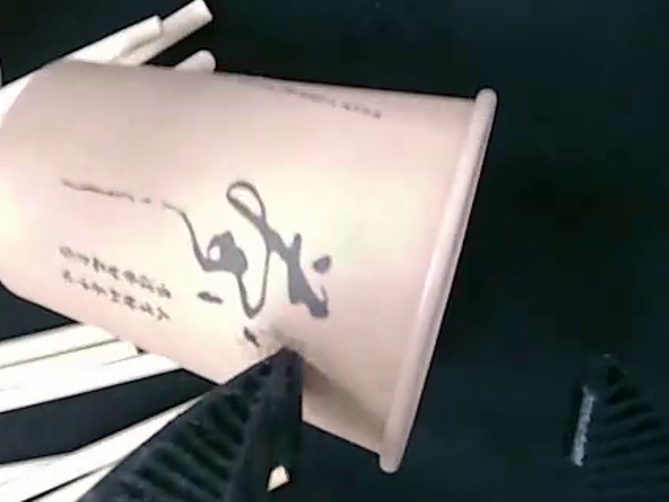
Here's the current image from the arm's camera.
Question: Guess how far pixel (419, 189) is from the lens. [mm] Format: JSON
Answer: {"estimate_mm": 118}

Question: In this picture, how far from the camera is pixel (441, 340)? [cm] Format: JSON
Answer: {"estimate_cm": 17.8}

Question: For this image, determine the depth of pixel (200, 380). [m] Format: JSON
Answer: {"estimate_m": 0.184}

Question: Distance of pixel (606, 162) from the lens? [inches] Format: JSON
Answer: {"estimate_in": 6.8}

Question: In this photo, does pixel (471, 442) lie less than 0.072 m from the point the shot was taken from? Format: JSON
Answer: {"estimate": false}

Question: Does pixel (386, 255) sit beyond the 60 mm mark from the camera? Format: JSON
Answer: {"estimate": true}

